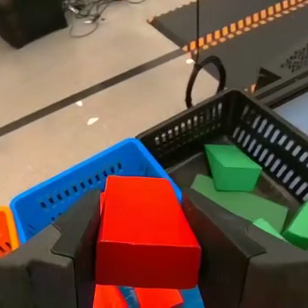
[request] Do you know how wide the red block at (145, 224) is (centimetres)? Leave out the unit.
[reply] 2.9
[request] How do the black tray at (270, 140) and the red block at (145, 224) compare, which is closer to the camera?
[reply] red block
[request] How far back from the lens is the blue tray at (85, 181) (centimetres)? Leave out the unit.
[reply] 22.6
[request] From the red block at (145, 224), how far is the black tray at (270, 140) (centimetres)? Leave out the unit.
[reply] 19.7
